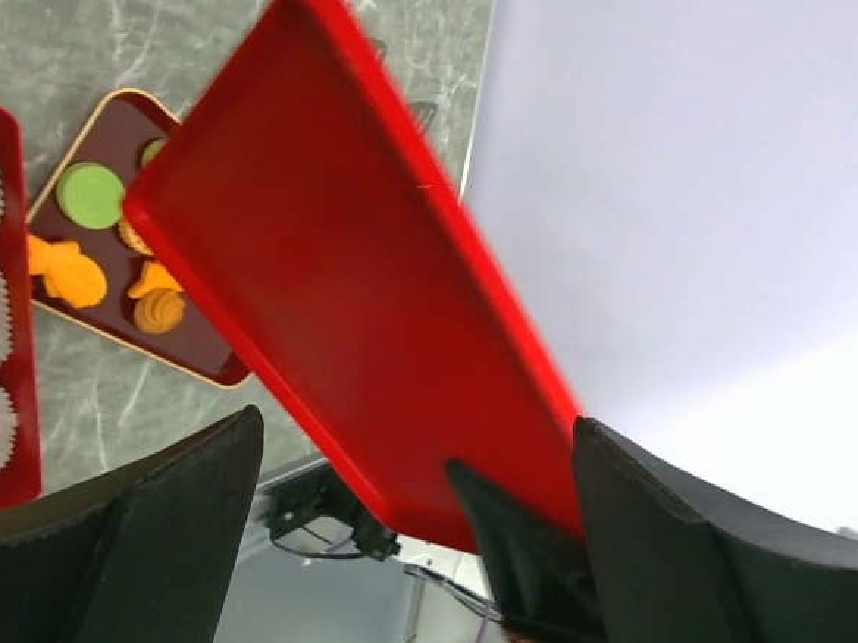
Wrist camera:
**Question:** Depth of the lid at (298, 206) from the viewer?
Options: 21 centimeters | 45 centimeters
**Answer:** 21 centimeters

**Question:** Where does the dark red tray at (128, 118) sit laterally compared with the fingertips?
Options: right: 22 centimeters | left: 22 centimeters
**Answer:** left: 22 centimeters

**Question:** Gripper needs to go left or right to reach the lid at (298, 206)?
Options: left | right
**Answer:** left

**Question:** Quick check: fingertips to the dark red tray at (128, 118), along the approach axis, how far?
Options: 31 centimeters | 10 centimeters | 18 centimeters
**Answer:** 31 centimeters

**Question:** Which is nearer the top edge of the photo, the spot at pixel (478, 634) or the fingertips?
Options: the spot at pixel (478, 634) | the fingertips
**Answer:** the fingertips

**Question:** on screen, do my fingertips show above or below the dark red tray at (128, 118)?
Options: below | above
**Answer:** below

